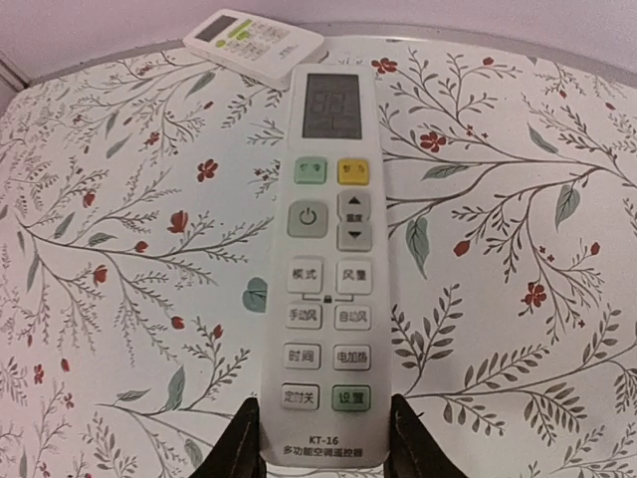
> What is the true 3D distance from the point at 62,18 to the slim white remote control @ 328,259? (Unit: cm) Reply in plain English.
Best guess: 47.5 centimetres.
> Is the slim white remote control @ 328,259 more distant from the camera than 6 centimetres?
yes
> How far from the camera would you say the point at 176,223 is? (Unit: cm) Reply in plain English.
Roughly 20.7 centimetres.
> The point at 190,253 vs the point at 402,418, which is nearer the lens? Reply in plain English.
The point at 402,418.
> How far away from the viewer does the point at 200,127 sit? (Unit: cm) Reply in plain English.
Somewhere near 23.3 centimetres.
